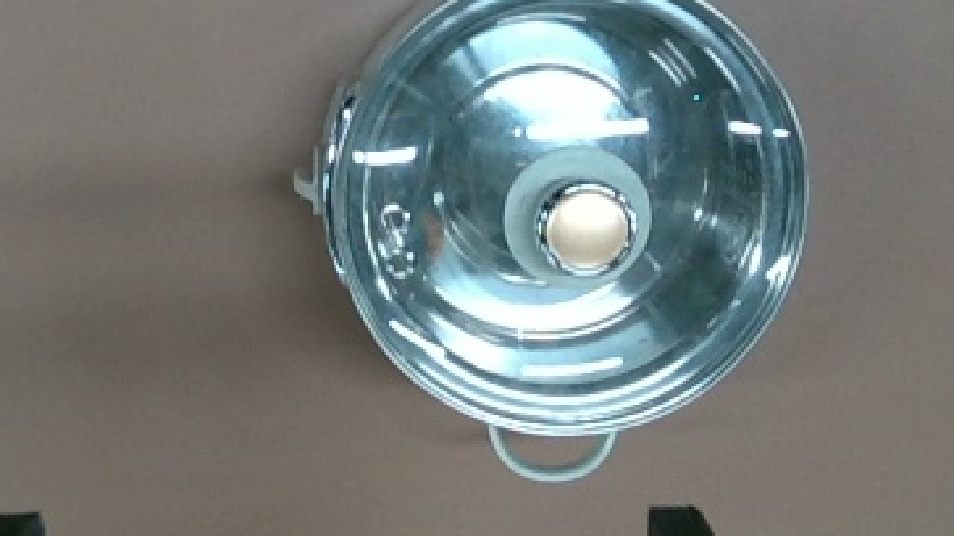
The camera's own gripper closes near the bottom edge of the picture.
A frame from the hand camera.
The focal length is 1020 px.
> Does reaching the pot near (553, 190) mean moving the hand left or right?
Right.
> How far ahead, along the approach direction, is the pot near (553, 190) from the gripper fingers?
The pot near (553, 190): 305 millimeters.
